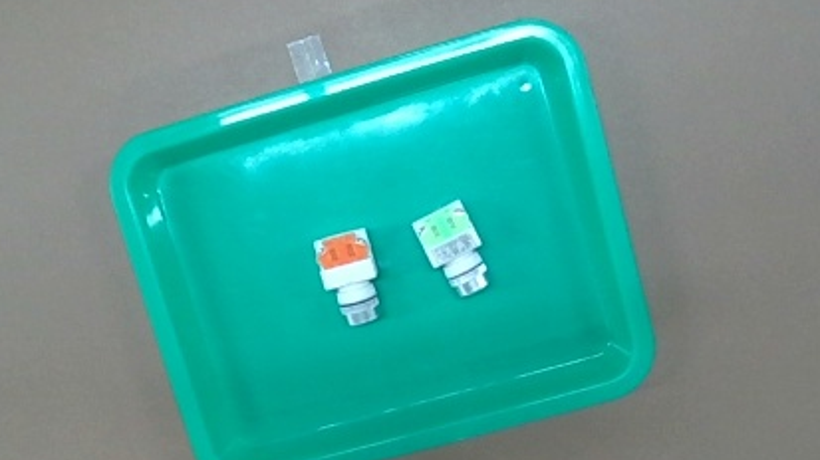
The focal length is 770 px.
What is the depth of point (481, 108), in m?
0.534
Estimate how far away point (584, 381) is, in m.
0.532
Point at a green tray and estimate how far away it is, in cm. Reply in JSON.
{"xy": [481, 119], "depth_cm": 53.5}
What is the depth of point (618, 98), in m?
0.530
